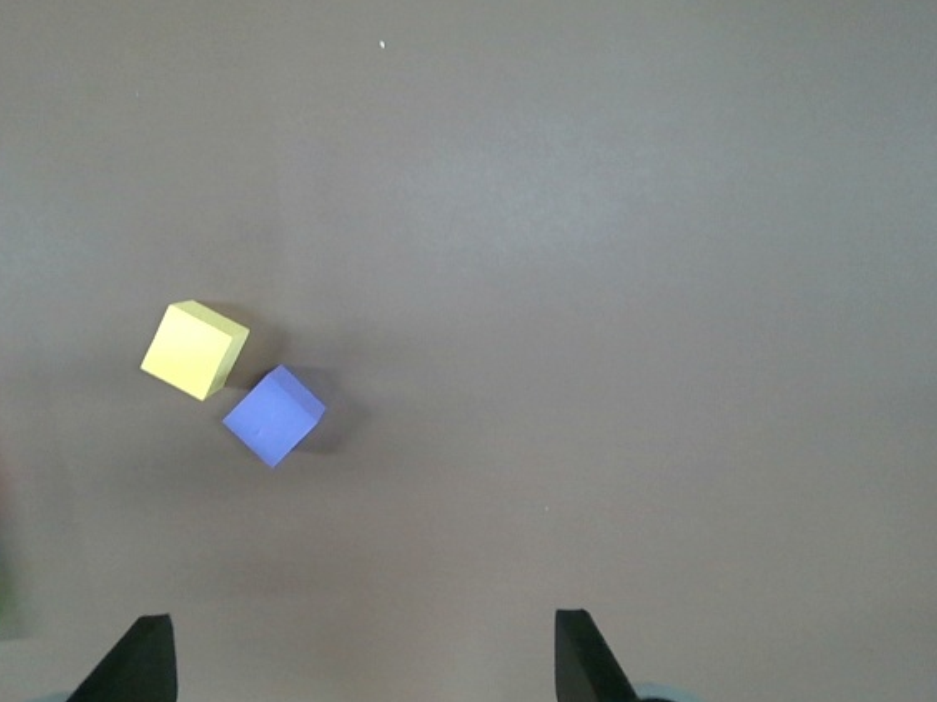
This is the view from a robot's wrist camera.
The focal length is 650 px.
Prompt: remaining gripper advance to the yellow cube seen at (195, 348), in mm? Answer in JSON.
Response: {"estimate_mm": 391}

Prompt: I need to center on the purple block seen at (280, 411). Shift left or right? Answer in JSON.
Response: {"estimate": "left"}

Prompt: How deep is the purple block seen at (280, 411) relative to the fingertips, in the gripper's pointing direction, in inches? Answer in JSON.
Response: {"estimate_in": 15.6}

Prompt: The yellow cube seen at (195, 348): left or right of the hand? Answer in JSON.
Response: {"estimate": "left"}

